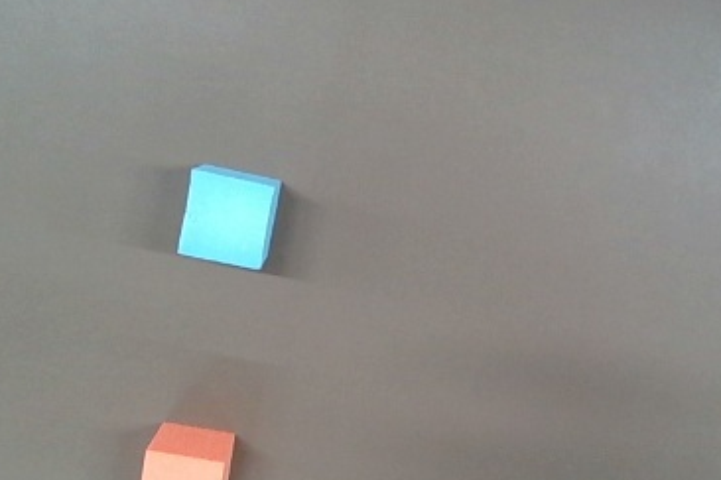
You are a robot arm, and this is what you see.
Cropping slivers off the image's upper edge, which object is lost sooner, the orange block at x=190, y=457 or the small light sky-blue matte cube at x=229, y=217?
Answer:
the small light sky-blue matte cube
If this image loads line by line from the bottom up, which of the small light sky-blue matte cube at x=229, y=217 or the orange block at x=190, y=457 appears on screen first?
Answer:
the orange block
